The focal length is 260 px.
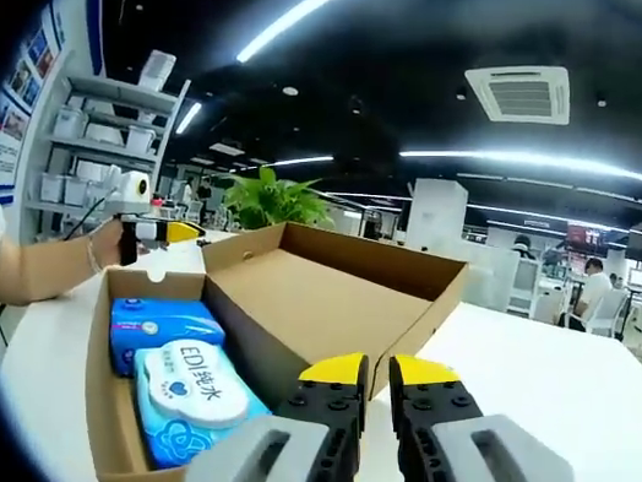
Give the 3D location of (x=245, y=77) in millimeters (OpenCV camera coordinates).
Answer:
(-1124, -2165, 2894)

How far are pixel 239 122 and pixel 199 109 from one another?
85.6cm

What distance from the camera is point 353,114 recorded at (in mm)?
3389

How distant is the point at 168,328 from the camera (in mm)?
222

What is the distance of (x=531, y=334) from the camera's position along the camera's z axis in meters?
0.501

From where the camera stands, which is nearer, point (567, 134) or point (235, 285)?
point (235, 285)

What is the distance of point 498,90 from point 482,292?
1959 millimetres

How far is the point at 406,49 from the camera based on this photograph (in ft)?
5.892

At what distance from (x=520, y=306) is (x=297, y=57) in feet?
11.309

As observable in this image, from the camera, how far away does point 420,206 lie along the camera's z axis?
5.316 meters

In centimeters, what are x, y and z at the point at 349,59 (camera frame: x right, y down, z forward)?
(21.1, -188.4, 219.5)

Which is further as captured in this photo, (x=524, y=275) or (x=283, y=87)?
(x=283, y=87)

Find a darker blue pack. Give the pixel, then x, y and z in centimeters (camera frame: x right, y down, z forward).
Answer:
[157, 323], at (-17.5, 8.3, 22.0)

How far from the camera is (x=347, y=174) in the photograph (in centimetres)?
521.1

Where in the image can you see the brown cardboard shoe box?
[140,455]

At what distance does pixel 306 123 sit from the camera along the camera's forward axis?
157.21 inches

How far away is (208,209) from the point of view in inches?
212.69

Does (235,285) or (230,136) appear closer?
(235,285)

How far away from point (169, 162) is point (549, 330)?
6554mm

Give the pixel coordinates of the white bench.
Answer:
(544, 357)
